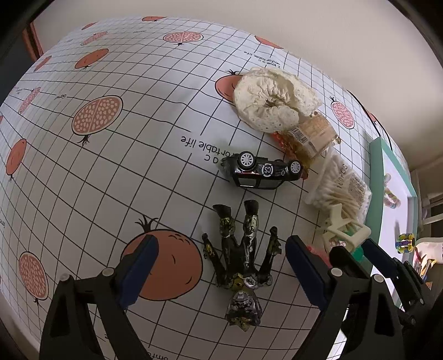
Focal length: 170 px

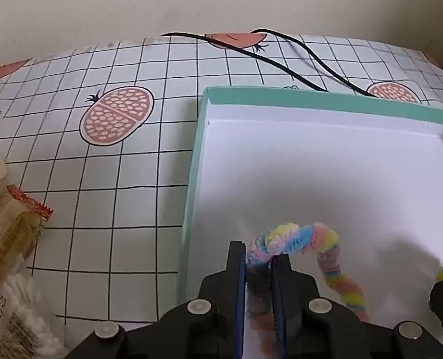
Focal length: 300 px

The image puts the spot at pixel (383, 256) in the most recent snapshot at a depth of 6.2 in.
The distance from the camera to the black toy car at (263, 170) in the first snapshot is 5.0 in.
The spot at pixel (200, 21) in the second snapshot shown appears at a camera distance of 12.8 in.
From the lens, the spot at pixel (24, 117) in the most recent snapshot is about 9.4 in away.
